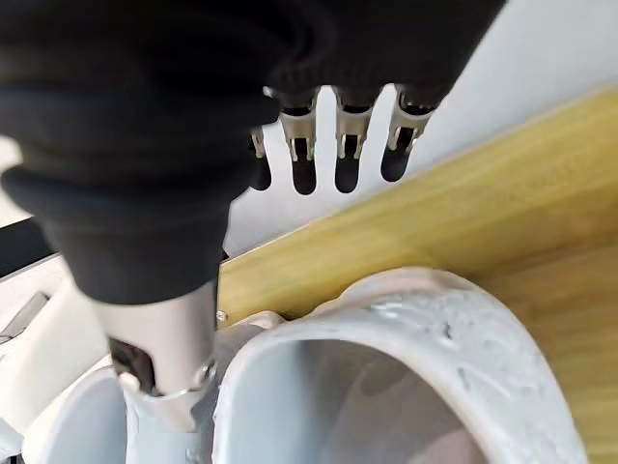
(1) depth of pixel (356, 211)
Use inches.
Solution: 6.9 in
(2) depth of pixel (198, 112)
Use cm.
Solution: 4.3 cm
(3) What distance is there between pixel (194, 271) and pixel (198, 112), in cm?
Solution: 3.2 cm
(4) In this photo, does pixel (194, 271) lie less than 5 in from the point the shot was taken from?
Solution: yes
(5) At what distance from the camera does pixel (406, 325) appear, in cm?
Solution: 9.6 cm
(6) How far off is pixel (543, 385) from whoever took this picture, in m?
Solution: 0.091 m
